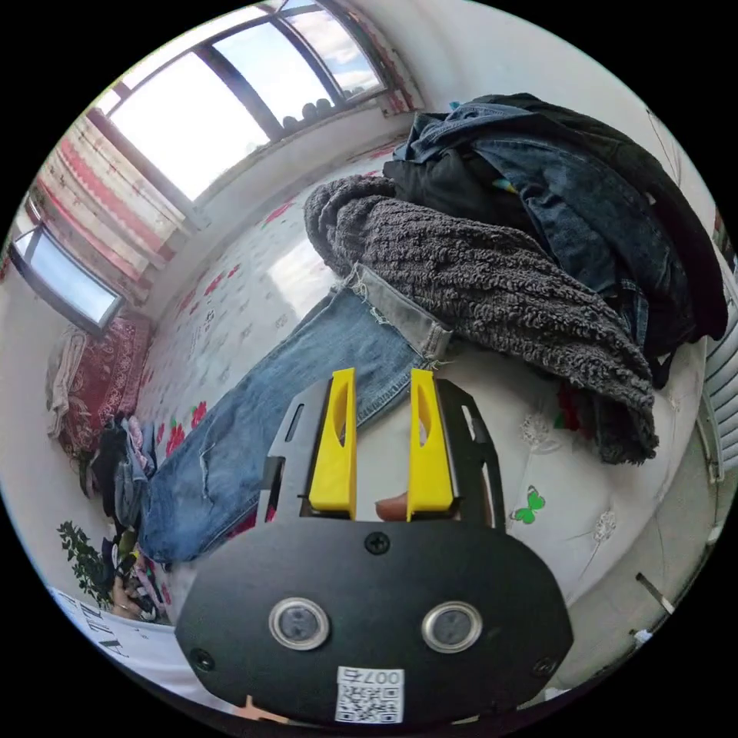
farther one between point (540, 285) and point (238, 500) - point (238, 500)
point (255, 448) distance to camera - 32.9 centimetres
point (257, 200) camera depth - 117.5 centimetres
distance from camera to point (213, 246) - 123.2 centimetres
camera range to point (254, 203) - 117.8 centimetres
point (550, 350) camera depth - 14.0 centimetres
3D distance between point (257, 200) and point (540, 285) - 191.5 centimetres
